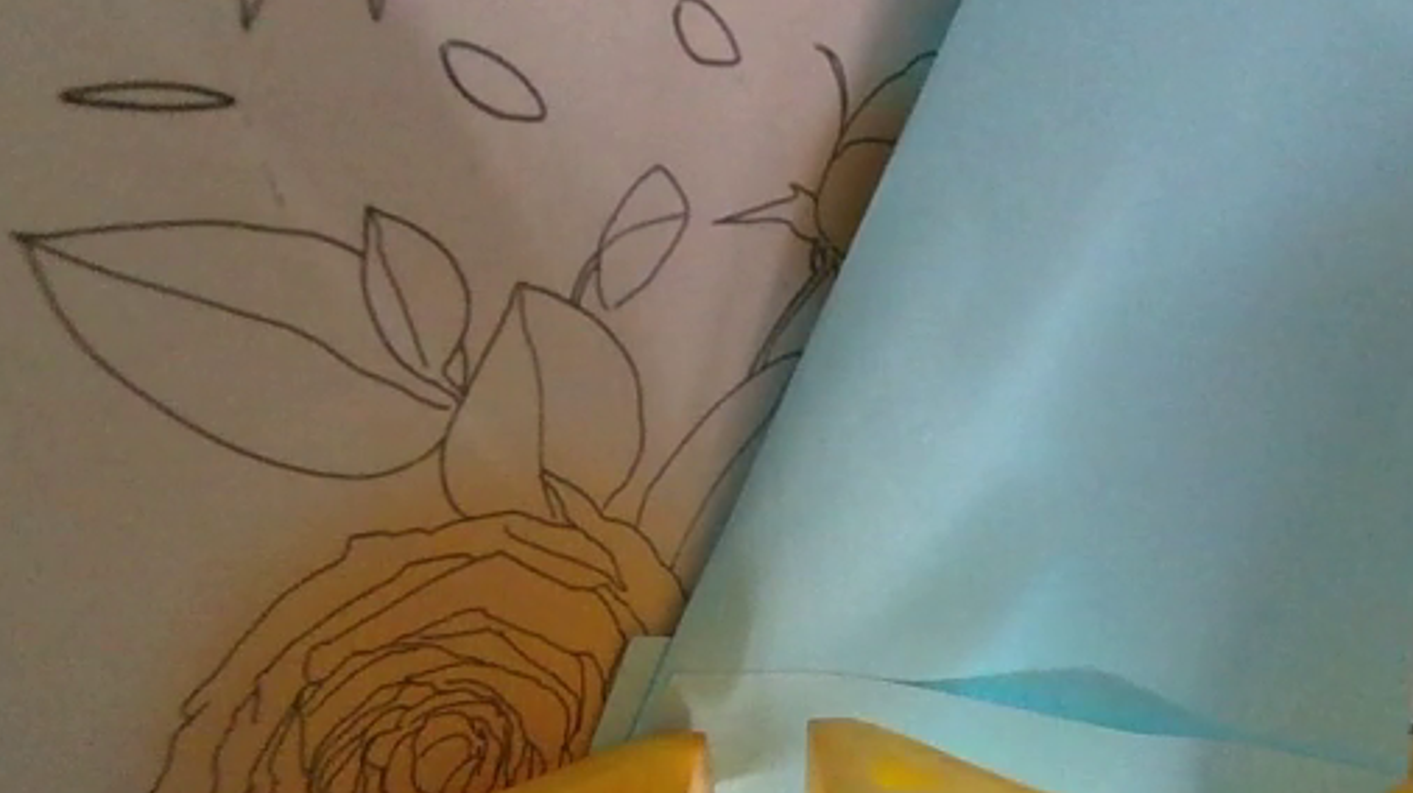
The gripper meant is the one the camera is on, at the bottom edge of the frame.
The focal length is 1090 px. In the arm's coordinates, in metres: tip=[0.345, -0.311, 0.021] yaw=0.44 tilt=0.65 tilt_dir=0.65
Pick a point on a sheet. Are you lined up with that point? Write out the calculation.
Sheet: pixel (1174, 269)
Going straight down, the gripper lands at: (739, 762)
Gap right in the picture: about 0.056 m
Gap up in the picture: about 0.037 m
Picture right, in the arm's axes = (cos(yaw), sin(yaw)) = (cos(0.44), sin(0.44)) = (0.905, 0.426)
Picture up, in the arm's axes = (-sin(yaw), cos(yaw)) = (-0.426, 0.905)
Move = gap right * picture right + gap up * picture up = 0.056 * (0.905, 0.426) + 0.037 * (-0.426, 0.905) = (0.035, 0.057) m
New position = tip + move = (0.345, -0.311) + (0.035, 0.057) = (0.380, -0.254) m
Distance to move = sqrt(0.035^2 + 0.057^2) = 0.067 m
Lined up (within 0.02 m)? 0.067 >= 0.02, so no
